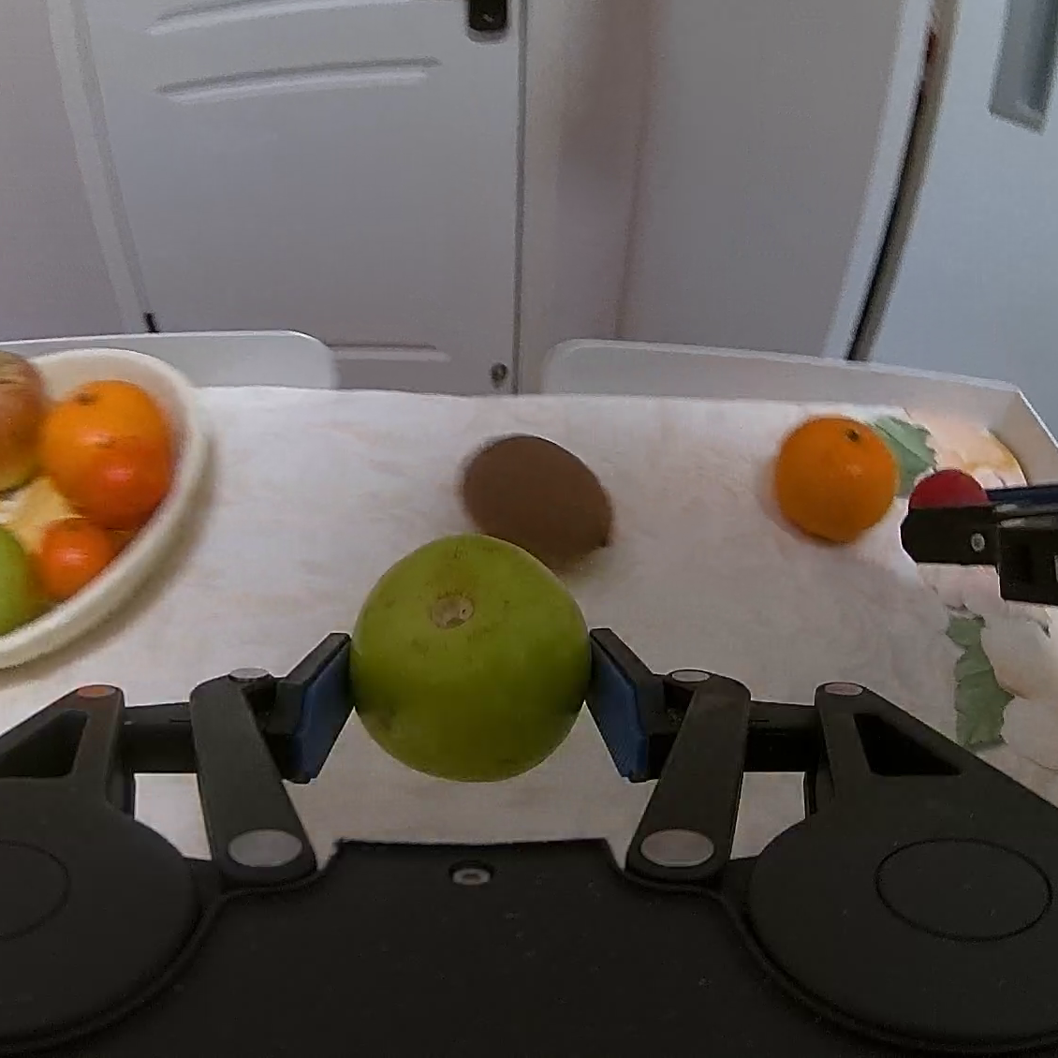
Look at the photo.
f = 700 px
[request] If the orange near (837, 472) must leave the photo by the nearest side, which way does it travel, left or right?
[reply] right
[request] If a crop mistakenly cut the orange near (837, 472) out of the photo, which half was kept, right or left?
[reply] left
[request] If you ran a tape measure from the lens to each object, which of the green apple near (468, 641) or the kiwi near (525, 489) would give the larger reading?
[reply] the kiwi
